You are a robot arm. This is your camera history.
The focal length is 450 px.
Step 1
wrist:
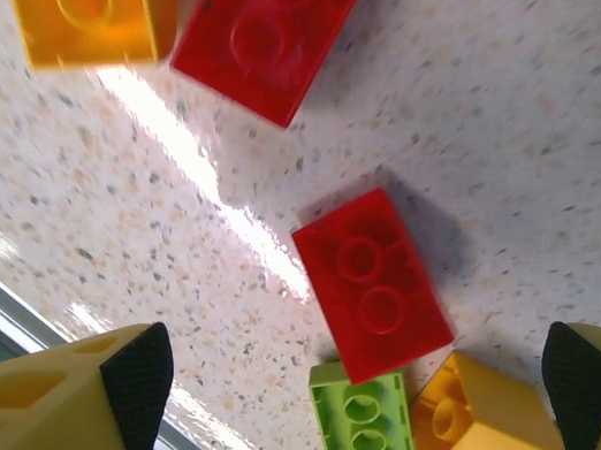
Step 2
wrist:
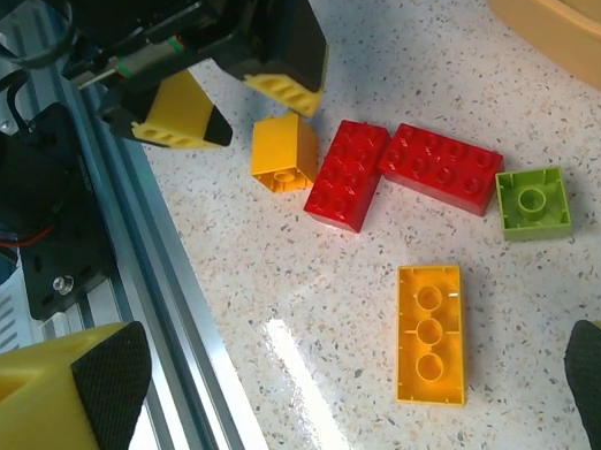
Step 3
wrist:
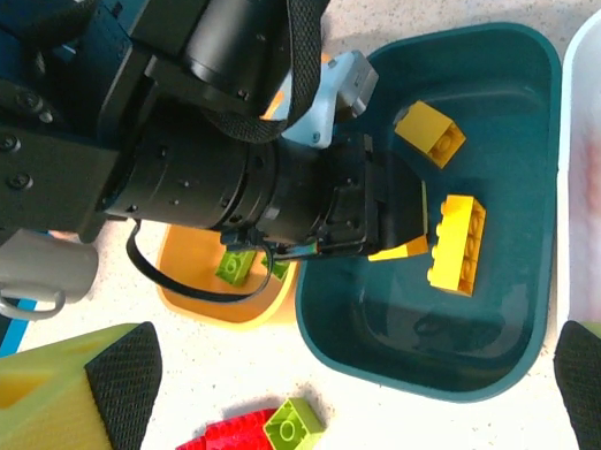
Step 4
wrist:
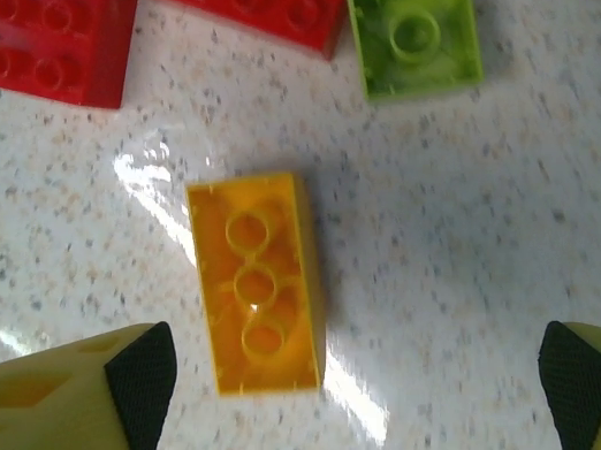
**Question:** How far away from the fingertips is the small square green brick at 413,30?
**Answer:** 8.1 cm

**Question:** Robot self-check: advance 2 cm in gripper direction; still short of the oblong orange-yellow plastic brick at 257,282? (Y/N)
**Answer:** Y

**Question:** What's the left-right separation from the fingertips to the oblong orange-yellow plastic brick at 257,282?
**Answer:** 2.9 cm left

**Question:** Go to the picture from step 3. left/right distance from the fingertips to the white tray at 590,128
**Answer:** 15.9 cm right

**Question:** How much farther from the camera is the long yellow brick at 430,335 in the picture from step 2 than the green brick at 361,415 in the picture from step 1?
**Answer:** 5.9 cm

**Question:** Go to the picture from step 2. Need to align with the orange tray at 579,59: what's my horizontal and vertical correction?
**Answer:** 12.0 cm right and 2.4 cm up

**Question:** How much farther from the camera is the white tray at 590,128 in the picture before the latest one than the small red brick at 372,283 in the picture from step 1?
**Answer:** 16.9 cm

